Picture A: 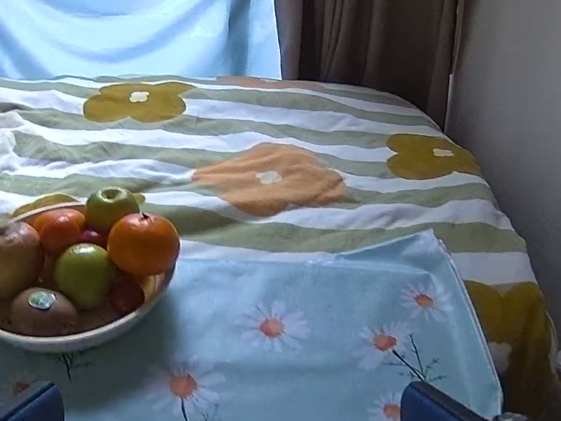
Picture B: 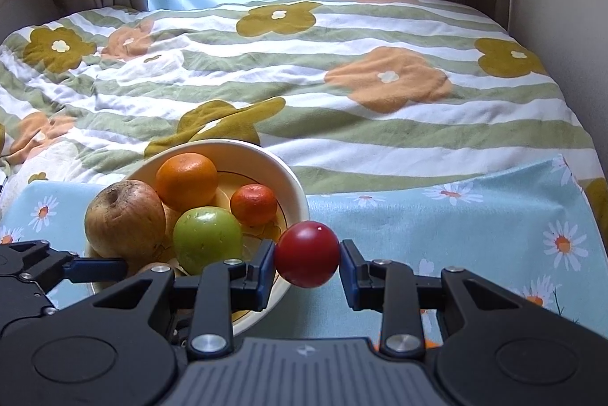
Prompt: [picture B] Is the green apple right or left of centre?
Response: Left.

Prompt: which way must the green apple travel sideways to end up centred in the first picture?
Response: Right.

